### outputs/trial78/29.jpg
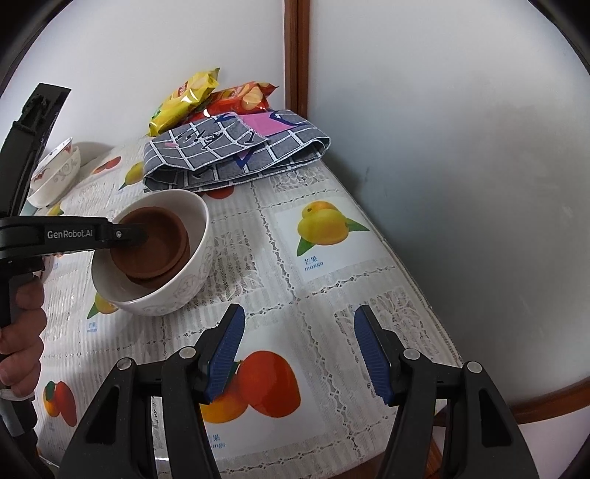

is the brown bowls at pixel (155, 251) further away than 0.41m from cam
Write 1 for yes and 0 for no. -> 0
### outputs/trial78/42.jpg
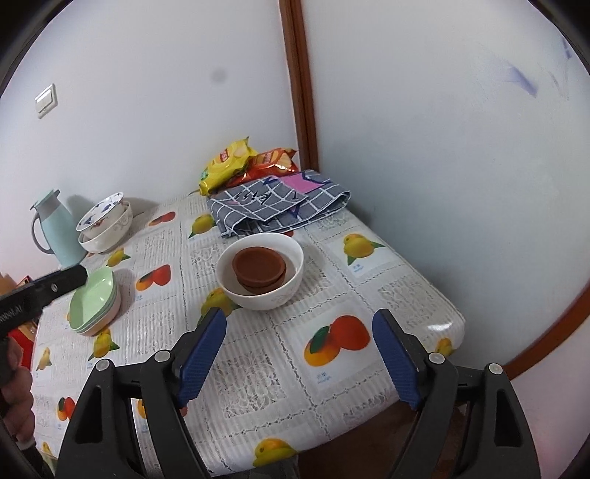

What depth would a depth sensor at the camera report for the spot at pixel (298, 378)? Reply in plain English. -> 0.232m or so.
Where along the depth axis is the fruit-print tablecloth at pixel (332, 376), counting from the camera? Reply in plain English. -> I'd estimate 0.229m.
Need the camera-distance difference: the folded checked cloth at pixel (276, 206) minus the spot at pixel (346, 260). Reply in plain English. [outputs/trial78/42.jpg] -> Looks like 0.091m.
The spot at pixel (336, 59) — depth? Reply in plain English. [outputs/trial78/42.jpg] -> 0.417m.
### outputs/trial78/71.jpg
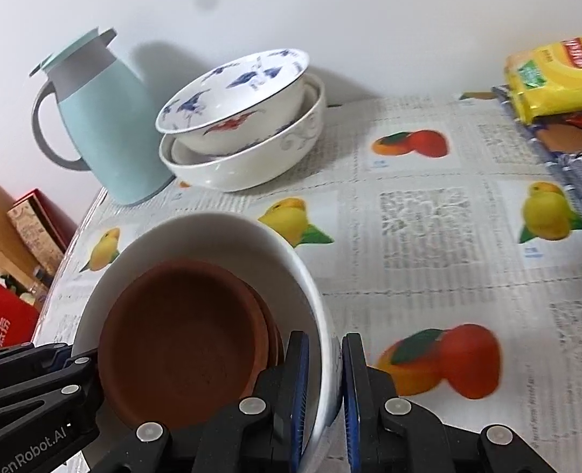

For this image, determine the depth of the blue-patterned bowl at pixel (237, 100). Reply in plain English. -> The depth is 0.409m.
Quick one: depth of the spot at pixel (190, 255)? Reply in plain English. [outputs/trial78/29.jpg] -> Looks like 0.182m.
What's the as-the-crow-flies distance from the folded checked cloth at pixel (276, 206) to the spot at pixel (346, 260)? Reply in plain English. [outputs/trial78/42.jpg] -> Around 0.181m.
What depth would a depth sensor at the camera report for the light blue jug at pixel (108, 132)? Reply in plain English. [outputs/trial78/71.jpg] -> 0.351m from the camera.
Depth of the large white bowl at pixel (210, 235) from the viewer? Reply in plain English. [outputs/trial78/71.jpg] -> Somewhere near 0.140m.
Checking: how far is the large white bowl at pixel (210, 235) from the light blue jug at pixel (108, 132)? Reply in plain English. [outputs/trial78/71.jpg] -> Around 0.313m, point to point.
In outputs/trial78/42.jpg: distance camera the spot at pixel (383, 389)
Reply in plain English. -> Somewhere near 0.210m.
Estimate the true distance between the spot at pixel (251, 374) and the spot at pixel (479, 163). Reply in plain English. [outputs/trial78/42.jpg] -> Estimated: 0.444m.
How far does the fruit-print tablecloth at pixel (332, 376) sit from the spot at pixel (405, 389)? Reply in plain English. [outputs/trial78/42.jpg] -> roughly 0.186m
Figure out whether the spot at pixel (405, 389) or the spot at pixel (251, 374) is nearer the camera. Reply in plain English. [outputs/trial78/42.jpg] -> Should be the spot at pixel (405, 389).
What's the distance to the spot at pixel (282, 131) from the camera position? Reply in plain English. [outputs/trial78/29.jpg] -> Somewhere near 0.304m.
